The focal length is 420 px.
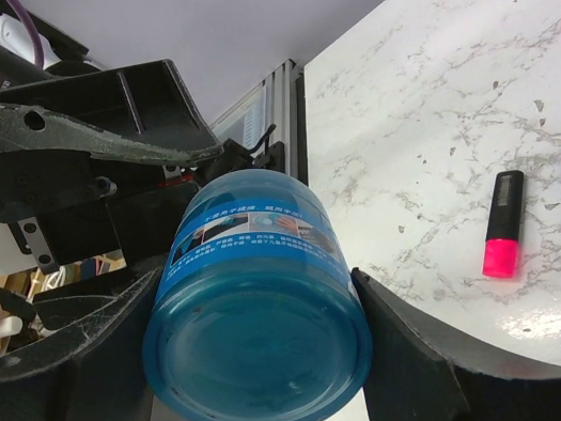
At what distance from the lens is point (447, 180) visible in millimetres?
469

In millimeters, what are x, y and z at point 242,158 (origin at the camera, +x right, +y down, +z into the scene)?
(-56, -75, 608)

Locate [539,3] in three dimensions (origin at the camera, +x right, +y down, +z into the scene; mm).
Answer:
(285, -228, 476)

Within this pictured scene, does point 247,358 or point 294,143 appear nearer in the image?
point 247,358

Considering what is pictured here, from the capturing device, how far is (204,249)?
115 mm

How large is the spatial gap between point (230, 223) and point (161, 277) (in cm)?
3.2

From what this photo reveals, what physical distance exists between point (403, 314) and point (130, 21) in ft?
2.764

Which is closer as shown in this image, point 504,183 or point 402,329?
point 402,329

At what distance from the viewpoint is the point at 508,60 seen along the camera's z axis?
47.6 centimetres

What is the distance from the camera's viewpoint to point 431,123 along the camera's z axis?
1.701 ft

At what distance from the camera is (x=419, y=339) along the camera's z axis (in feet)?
0.283

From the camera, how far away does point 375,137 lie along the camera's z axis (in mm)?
580

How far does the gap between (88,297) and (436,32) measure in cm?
55.8

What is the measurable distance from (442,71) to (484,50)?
5.1 cm

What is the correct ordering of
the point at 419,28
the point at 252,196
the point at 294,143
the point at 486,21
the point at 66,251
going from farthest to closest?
1. the point at 294,143
2. the point at 419,28
3. the point at 486,21
4. the point at 66,251
5. the point at 252,196

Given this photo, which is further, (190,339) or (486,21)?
(486,21)

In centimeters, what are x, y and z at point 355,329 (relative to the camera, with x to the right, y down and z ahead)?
(1.9, 3.0, 10.5)

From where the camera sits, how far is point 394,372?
3.84 inches

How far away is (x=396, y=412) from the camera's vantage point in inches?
3.78

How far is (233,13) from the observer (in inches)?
30.49

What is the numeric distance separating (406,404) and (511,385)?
0.043 meters

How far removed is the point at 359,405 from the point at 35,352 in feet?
1.371

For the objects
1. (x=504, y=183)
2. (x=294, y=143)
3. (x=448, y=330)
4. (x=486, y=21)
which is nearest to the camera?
(x=448, y=330)
